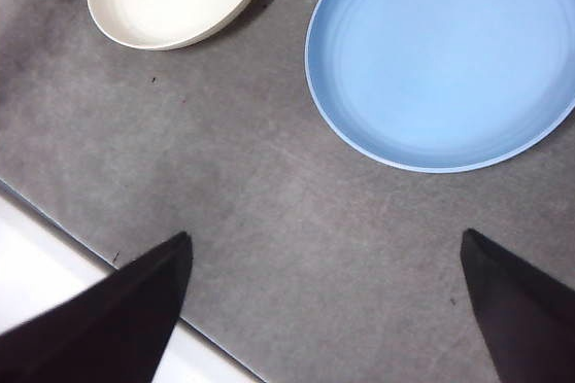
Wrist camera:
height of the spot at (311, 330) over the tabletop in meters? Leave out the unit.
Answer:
0.000
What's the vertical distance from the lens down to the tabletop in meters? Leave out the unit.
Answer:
0.324
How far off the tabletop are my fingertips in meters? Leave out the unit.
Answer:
0.204
